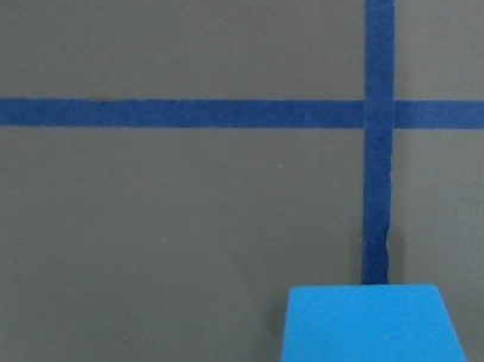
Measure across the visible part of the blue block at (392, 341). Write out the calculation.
Real size ≈ 4.6 cm
Endpoints: (283, 341), (458, 341)
Size in the image = 458 - 283 = 175 px
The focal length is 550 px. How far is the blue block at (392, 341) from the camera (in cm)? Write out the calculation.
Depth = focal length × real size / size in the image = 550 × 4.6 / 175 = 14.5 cm
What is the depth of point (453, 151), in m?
0.19
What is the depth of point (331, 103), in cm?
19.0
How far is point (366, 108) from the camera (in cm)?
19.0
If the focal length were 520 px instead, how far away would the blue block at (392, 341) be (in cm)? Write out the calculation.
Depth = focal length × real size / size in the image = 520 × 4.6 / 175 = 13.7 cm
